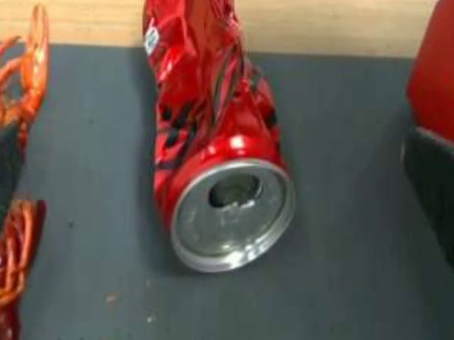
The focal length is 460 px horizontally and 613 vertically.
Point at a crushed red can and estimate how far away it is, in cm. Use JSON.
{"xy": [222, 181], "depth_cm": 19.1}
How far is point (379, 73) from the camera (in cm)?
30.2
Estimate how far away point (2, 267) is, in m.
0.186
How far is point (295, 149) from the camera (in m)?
0.259
